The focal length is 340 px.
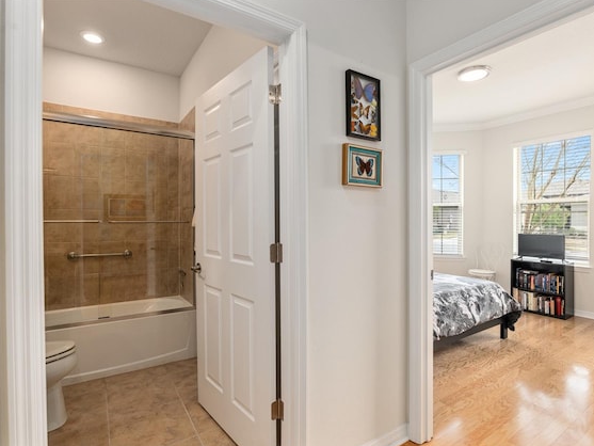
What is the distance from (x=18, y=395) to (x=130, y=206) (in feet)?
9.28

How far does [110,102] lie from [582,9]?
12.7 ft

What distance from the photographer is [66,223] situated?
3313 mm

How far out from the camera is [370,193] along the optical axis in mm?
1848

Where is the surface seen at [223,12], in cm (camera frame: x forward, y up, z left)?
(139, 85, 30)

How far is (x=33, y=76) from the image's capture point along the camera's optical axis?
3.37 ft

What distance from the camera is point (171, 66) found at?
3.69 meters

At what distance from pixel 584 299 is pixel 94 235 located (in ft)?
19.5

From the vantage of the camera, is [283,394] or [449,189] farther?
[449,189]

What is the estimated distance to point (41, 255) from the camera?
41.8 inches

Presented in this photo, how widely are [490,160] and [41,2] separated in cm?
590

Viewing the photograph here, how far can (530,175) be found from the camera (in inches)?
198

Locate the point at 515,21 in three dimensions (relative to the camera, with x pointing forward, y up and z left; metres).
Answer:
(1.50, 0.89, -0.97)

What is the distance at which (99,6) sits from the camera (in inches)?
105

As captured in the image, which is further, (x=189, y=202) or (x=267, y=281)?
(x=189, y=202)

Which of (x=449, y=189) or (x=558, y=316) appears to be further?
(x=449, y=189)

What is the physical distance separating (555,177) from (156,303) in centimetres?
544

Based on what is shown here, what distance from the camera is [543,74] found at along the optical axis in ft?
12.0

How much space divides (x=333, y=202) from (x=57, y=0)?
267cm

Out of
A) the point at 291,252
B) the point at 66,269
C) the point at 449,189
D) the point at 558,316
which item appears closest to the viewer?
the point at 291,252

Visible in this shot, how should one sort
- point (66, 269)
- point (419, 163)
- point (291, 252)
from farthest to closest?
point (66, 269), point (419, 163), point (291, 252)

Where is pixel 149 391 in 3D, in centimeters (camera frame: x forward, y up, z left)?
(265, -129, 112)

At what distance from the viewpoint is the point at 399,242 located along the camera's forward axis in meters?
1.98
